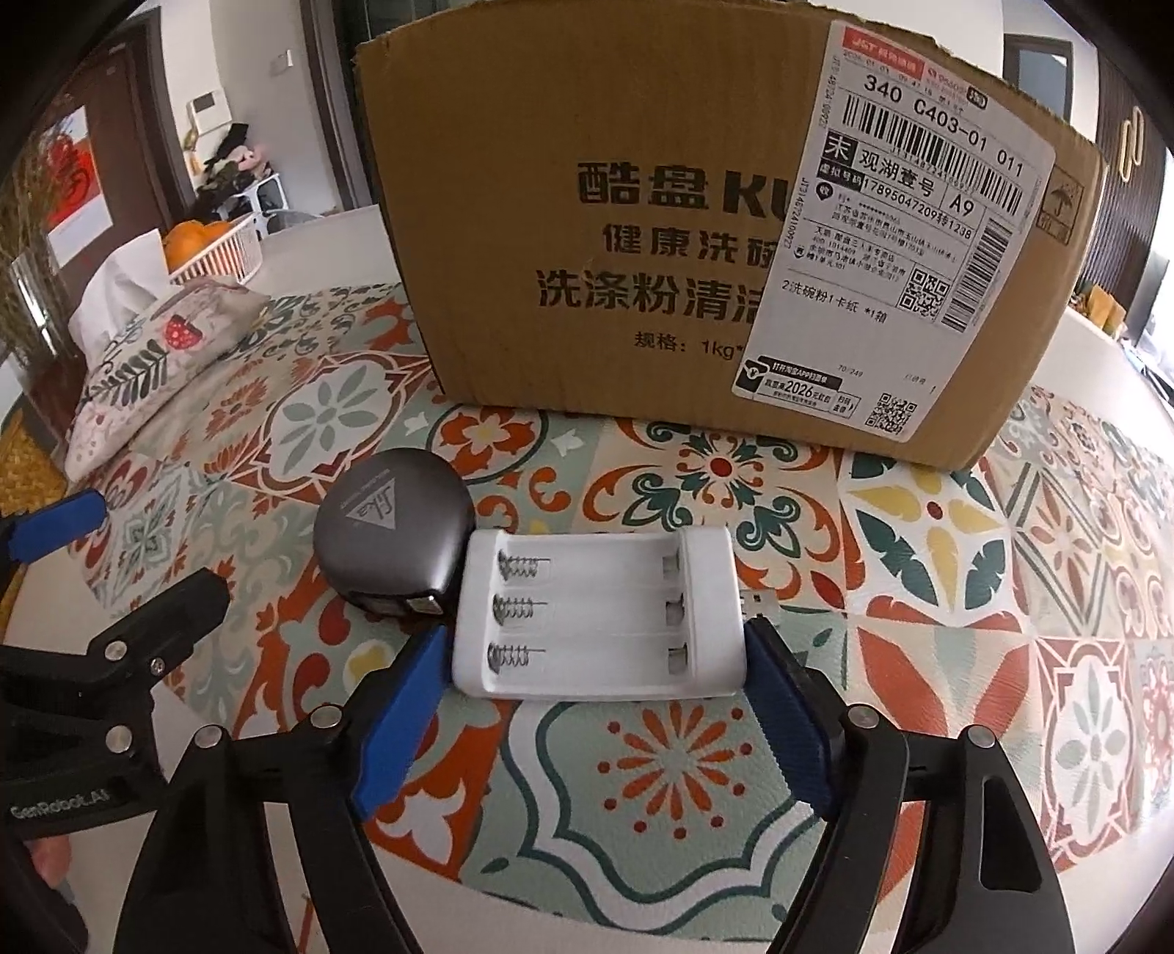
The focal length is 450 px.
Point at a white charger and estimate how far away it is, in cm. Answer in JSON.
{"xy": [560, 614], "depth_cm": 12.2}
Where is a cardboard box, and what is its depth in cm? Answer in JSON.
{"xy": [588, 170], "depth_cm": 9.7}
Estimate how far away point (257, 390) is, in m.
0.224
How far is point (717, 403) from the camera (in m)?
0.155
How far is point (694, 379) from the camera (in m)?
0.149
